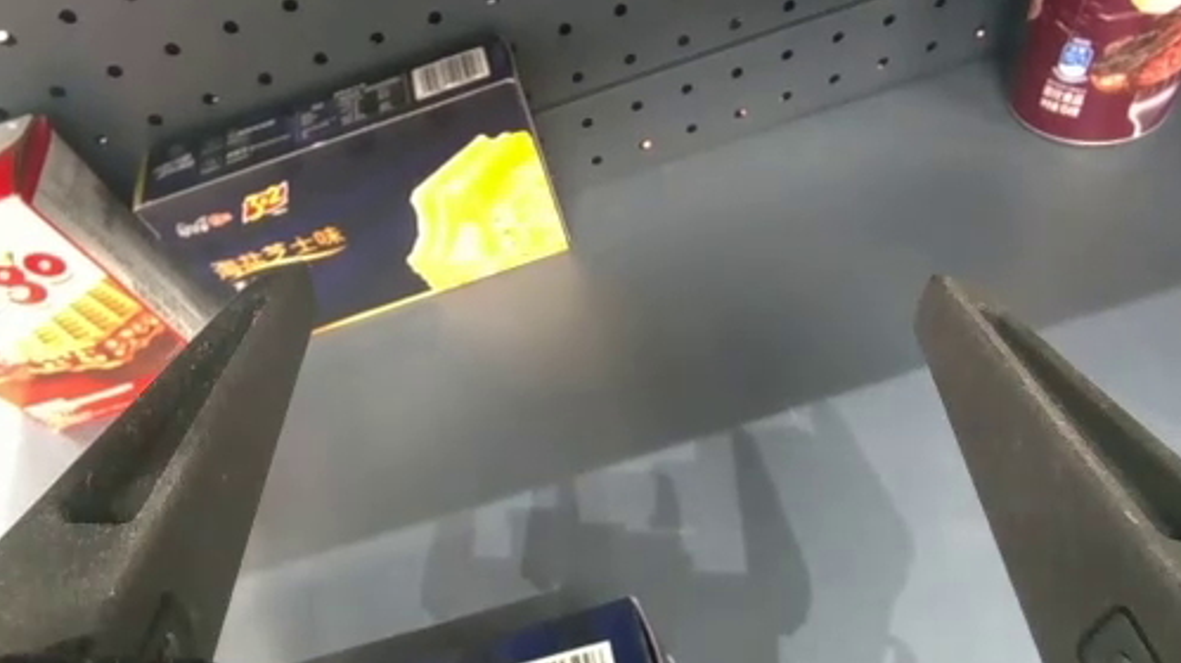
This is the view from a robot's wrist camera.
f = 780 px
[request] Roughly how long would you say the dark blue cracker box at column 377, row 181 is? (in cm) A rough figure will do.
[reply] 16 centimeters
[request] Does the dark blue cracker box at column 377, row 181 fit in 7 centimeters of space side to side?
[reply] no
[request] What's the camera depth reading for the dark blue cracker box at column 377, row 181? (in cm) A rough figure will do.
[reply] 32 centimeters
